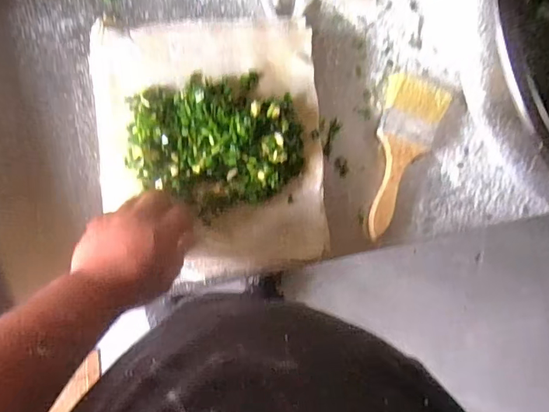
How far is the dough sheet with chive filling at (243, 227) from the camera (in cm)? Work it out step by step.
Opposite edges: (202, 18), (202, 279)
True size parallel to the image plane: about 28.5 cm
Size in the image = 279 - 18 = 261 px
Focal length: about 470 px
Depth = focal length * true size / size in the image = 470 * 28.5 / 261 = 51.3 cm
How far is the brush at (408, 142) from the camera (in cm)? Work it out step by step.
Opposite edges: (442, 85), (370, 239)
True size parallel to the image plane: about 20.5 cm
Size in the image = sqrt((442 - 370)^2 + (239 - 85)^2) = 170 px
Depth = focal length * true size / size in the image = 470 * 20.5 / 170 = 56.7 cm
